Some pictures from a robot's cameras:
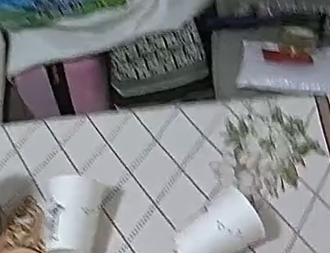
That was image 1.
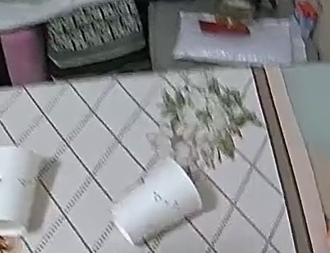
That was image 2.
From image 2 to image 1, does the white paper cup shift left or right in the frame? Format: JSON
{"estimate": "right"}
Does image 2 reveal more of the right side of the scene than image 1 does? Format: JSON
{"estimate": "yes"}
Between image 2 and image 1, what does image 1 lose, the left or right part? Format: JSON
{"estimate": "right"}
